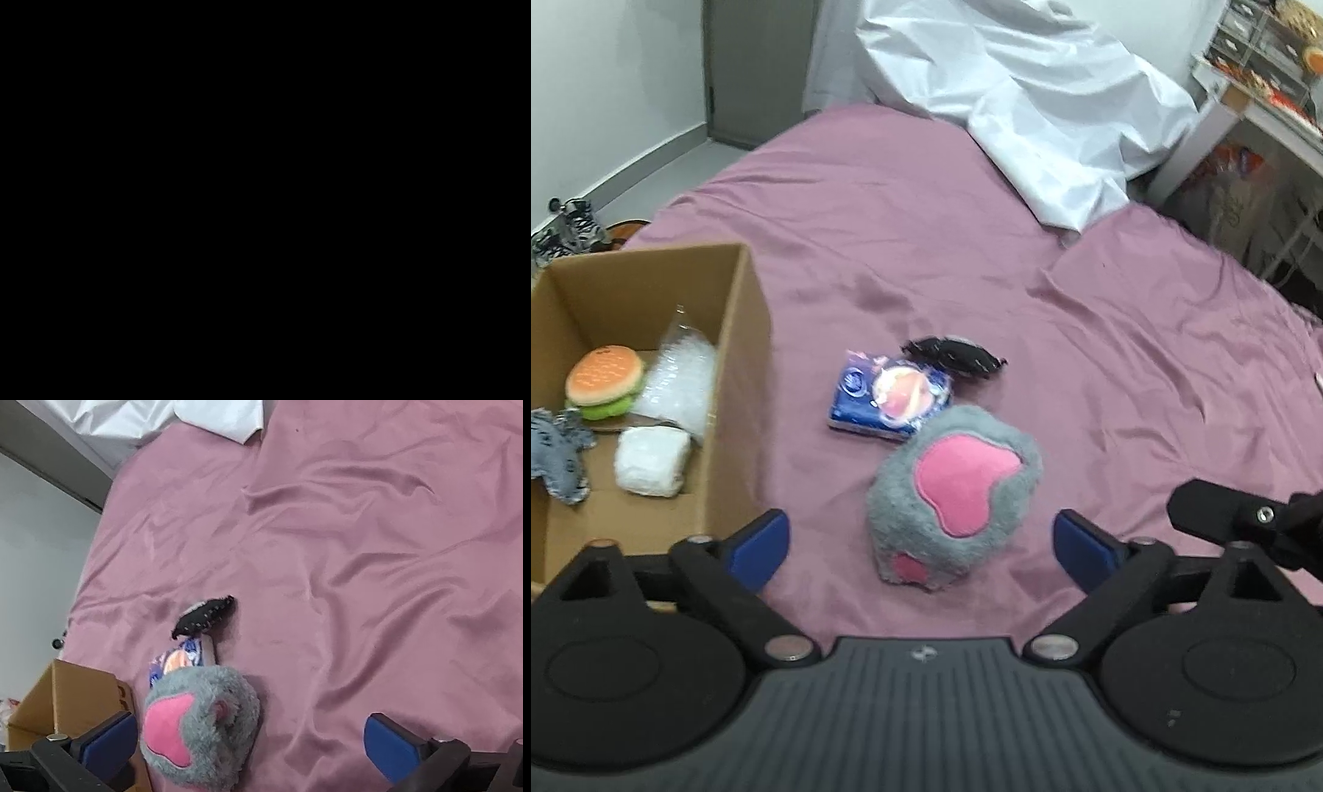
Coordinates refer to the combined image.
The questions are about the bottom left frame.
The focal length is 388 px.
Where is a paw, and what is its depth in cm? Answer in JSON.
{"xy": [201, 732], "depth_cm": 22.6}
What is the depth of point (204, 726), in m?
0.228
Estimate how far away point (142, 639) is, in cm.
41.3
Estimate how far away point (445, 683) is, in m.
0.189
